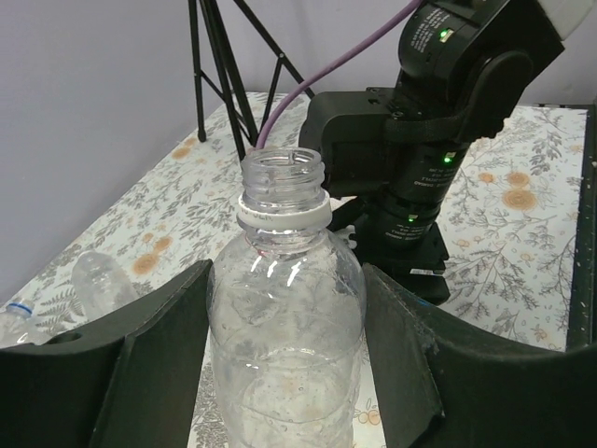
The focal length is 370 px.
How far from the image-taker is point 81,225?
65.3 cm

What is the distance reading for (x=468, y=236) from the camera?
45.3 centimetres

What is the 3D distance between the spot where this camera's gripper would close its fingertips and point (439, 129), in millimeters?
145

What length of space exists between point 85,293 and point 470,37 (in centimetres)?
55.8

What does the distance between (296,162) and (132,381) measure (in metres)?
0.07

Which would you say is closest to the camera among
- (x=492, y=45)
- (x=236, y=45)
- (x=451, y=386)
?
(x=451, y=386)

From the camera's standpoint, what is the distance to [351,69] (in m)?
0.76

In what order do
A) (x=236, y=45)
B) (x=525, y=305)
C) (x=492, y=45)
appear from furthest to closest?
(x=236, y=45) → (x=525, y=305) → (x=492, y=45)

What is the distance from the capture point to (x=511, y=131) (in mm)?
571

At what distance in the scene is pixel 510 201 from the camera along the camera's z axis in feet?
1.56

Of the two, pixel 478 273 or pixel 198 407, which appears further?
pixel 478 273

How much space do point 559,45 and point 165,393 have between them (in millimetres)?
262

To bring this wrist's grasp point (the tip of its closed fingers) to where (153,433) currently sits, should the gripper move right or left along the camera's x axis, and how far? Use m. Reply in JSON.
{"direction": "left", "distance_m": 0.032}

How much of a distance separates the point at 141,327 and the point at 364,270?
8.4 cm

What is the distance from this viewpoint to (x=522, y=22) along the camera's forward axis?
7.63 inches

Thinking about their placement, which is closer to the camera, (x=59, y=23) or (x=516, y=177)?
(x=516, y=177)

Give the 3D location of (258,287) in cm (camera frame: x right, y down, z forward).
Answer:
(-1.0, 1.9, 11.7)

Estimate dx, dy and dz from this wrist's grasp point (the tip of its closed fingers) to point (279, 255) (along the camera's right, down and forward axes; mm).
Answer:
(-2, -9, -31)

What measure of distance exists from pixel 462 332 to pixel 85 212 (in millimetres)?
709

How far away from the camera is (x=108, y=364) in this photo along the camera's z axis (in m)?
0.07

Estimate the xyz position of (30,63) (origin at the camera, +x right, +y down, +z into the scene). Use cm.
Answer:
(-39.0, -24.5, 54.0)

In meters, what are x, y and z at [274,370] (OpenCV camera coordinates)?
(-0.005, 0.047, 0.120)

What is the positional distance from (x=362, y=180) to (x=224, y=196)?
0.40 metres

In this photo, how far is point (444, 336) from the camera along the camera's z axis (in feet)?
0.25

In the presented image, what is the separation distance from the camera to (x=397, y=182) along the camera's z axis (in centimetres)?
27.3

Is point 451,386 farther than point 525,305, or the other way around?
point 525,305

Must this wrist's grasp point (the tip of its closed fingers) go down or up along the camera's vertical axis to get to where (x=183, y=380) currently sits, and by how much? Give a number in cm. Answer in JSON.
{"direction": "down", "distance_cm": 2.8}
